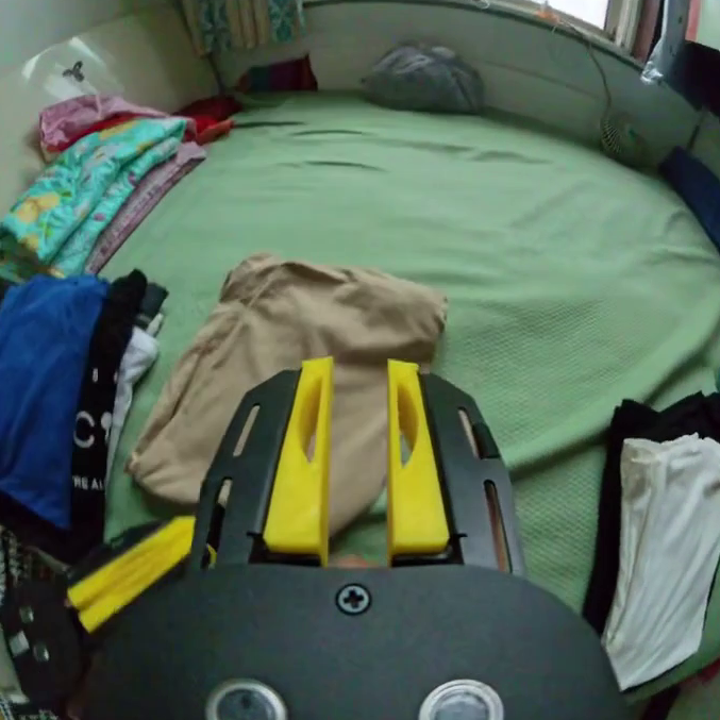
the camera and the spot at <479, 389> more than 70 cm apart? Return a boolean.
false

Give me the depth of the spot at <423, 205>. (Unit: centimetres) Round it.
It's about 51 cm away.

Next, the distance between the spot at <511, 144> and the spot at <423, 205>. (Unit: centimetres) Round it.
It's about 54 cm.

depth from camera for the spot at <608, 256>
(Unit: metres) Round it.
Close to 0.45 m.

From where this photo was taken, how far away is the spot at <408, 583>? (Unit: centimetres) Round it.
Its depth is about 5 cm.

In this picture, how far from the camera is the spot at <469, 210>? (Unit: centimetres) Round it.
About 51 cm from the camera.

